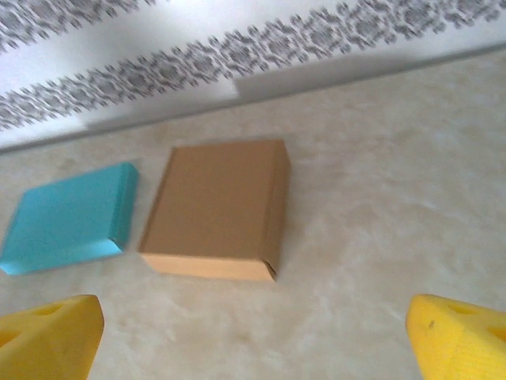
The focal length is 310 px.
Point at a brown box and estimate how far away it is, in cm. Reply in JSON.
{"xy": [215, 225], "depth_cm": 33.6}
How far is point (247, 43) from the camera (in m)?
0.441
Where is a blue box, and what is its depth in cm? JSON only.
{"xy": [71, 221], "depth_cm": 43.6}
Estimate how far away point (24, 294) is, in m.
0.432
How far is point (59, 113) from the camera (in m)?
0.578
